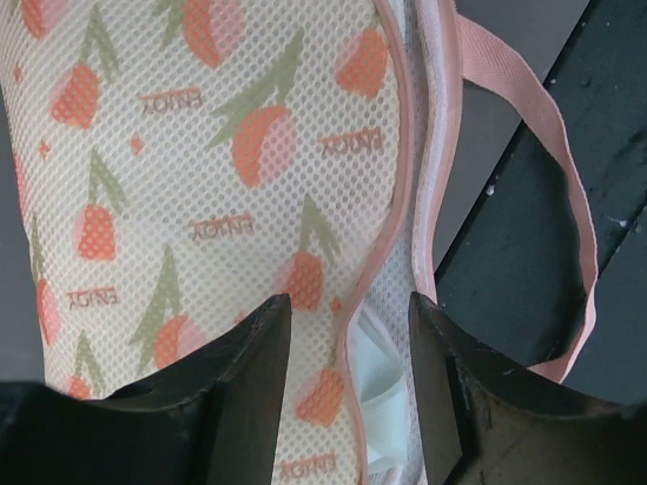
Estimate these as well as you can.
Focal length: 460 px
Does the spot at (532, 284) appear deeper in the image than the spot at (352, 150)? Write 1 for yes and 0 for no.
1
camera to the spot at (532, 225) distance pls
20.1 cm
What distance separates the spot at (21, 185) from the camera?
18.5 cm
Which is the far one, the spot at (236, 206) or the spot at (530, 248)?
the spot at (530, 248)
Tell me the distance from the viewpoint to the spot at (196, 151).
16.6 cm
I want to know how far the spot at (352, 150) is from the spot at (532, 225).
9.5 cm
